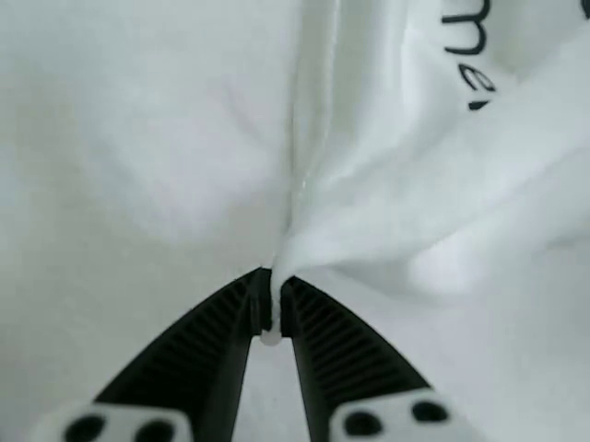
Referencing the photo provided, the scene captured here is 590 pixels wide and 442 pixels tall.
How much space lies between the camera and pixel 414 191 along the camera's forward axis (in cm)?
13.3

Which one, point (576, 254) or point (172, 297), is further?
point (172, 297)

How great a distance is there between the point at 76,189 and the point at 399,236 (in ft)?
0.390

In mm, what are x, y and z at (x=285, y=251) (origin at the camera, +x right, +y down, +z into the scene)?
(-3, 11, 140)

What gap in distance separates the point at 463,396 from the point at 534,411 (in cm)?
2.5

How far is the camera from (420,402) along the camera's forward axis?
78 millimetres

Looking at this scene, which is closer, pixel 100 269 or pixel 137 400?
pixel 137 400

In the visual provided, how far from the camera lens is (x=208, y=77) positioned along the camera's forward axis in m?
0.138

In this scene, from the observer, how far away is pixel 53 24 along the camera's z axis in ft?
0.467

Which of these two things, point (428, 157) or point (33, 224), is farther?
point (33, 224)

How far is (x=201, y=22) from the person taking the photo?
13.4 cm

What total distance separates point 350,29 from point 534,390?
0.136 metres

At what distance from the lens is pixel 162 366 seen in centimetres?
9.0

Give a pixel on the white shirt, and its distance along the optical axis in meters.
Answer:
[388,211], 0.134 meters

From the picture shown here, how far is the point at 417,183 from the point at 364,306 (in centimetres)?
4.6

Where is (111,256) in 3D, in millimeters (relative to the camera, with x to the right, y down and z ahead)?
(-71, 14, 162)

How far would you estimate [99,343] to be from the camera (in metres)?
0.174

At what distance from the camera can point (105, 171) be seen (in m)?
0.153
